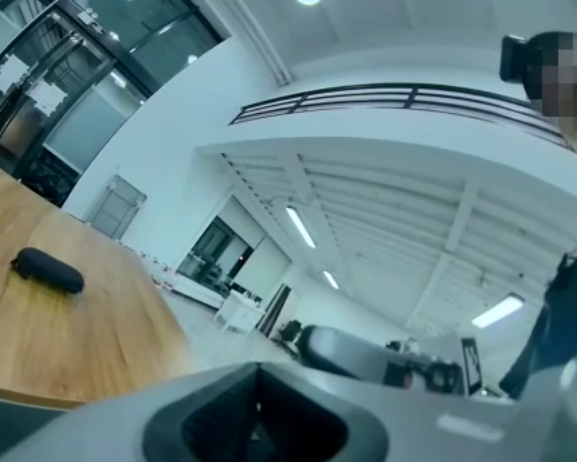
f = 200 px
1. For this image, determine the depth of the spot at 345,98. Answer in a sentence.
The spot at 345,98 is at a depth of 2.22 meters.
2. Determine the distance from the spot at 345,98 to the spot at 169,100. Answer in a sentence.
Between the spot at 345,98 and the spot at 169,100, the distance is 2.58 meters.
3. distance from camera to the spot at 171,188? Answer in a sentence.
Measured from the camera, the spot at 171,188 is 3.03 meters away.
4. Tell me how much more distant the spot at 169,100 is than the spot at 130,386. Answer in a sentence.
The extra depth of the spot at 169,100 over the spot at 130,386 is 2.45 meters.
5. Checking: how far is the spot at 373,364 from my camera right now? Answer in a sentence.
As far as I can tell, the spot at 373,364 is 0.12 meters from the camera.
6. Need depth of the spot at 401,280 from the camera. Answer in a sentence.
The photo places the spot at 401,280 at a depth of 3.12 meters.
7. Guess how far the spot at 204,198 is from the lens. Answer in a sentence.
The depth of the spot at 204,198 is 3.51 meters.
